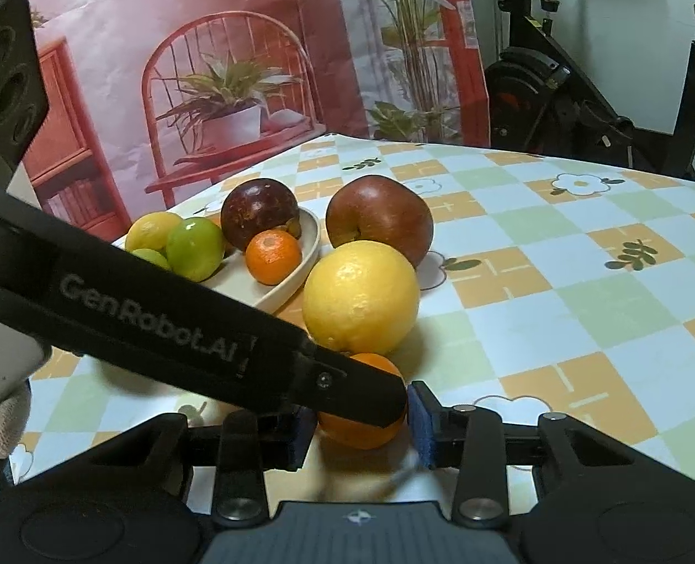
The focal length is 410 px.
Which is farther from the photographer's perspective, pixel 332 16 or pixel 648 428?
pixel 332 16

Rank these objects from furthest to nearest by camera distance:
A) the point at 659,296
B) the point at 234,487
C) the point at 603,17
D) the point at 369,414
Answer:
1. the point at 603,17
2. the point at 659,296
3. the point at 369,414
4. the point at 234,487

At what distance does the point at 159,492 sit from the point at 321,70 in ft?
3.347

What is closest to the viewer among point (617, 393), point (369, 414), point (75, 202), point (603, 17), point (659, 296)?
point (369, 414)

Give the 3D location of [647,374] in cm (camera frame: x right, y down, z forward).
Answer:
(13.7, 4.2, 14.8)

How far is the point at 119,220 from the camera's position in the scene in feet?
2.891

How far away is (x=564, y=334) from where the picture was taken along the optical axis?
0.184 meters

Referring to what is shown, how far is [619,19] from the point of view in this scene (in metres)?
0.840

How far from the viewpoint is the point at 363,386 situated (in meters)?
0.113

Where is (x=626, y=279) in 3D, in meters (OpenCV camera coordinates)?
(0.166, -0.002, 0.205)

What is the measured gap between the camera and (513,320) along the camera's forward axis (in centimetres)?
20.5

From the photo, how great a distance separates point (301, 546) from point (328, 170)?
0.475m

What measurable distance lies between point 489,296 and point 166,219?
25.5cm

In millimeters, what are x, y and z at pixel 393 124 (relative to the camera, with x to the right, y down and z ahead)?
(120, -423, 1040)

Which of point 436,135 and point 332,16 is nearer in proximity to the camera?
point 332,16

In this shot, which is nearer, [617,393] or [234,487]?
[234,487]

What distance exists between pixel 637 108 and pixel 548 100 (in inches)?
13.34

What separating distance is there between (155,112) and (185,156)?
13.5cm

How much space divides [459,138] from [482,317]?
1.030 meters

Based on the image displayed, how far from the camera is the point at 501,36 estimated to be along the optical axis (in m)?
1.253

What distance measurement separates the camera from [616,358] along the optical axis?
0.531ft

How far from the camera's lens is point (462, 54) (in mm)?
997

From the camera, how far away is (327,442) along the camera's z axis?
0.545 feet
